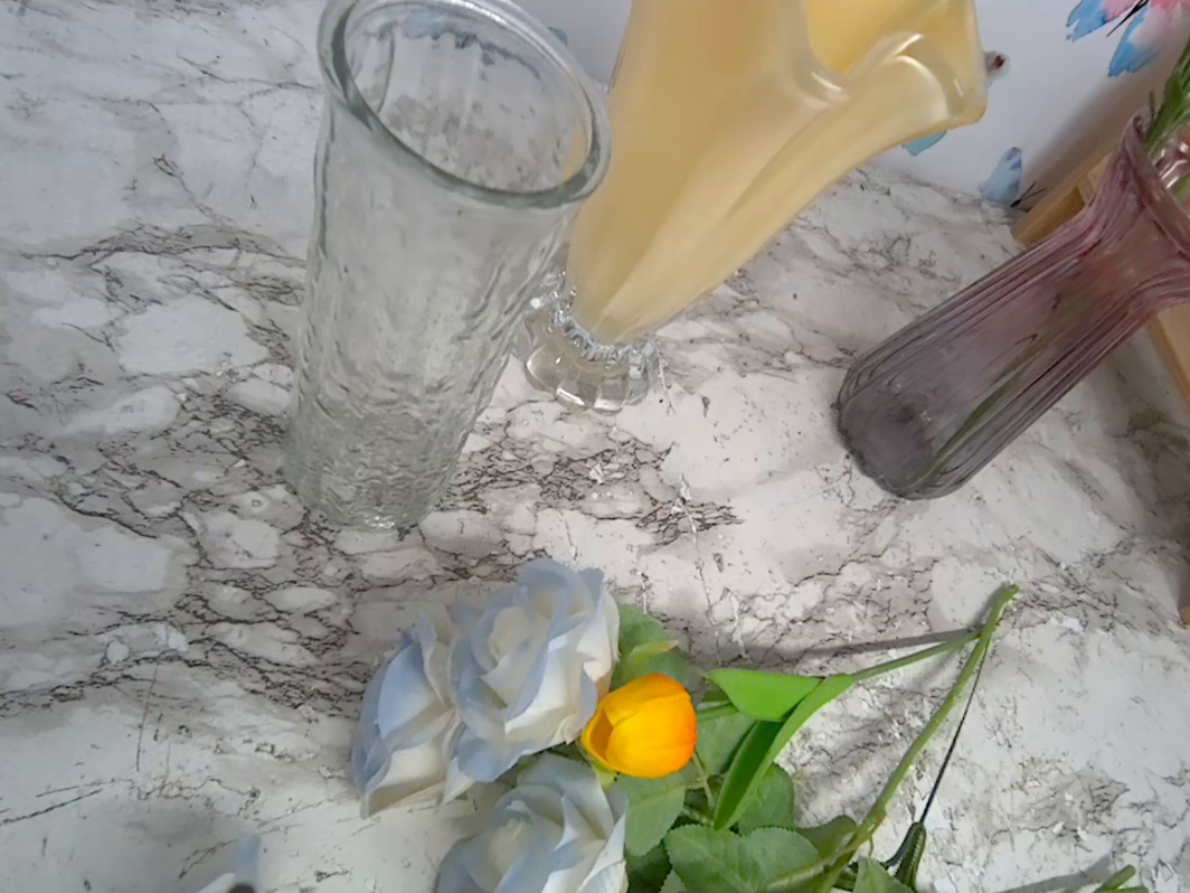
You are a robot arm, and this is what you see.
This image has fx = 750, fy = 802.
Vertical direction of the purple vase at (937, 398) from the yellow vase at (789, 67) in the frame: down
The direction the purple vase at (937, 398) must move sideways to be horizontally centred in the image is left.
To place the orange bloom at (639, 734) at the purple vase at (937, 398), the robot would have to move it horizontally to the right in the image.
